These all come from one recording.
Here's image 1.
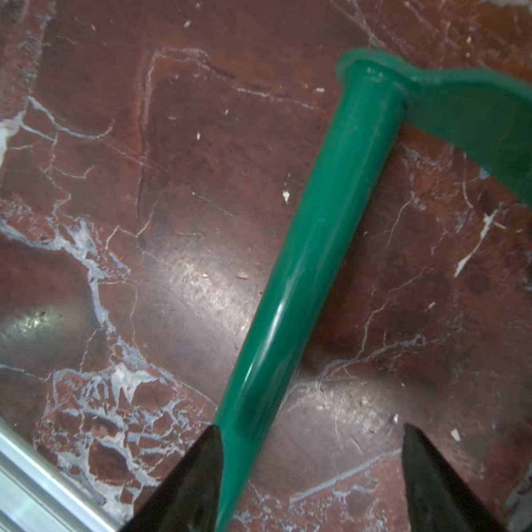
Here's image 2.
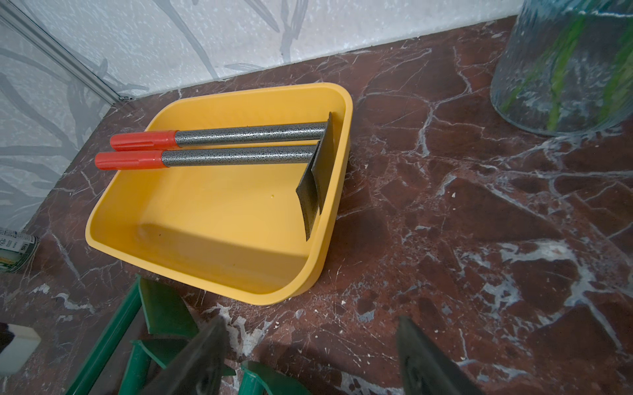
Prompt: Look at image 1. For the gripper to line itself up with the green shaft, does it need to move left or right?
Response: right

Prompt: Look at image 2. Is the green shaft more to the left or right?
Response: left

